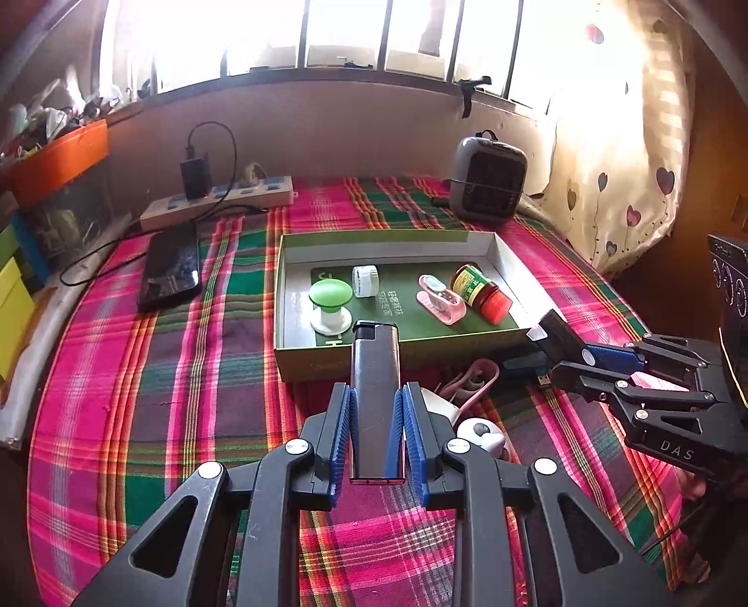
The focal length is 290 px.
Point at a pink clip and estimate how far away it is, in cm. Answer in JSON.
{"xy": [440, 299], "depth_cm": 23.7}
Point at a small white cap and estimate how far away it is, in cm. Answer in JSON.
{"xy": [365, 280], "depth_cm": 24.1}
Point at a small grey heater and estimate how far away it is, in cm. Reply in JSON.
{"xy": [489, 180], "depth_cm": 36.8}
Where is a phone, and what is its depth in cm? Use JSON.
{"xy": [171, 273], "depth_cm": 25.0}
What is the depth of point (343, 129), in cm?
43.6
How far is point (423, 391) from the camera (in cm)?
17.7
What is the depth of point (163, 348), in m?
0.198
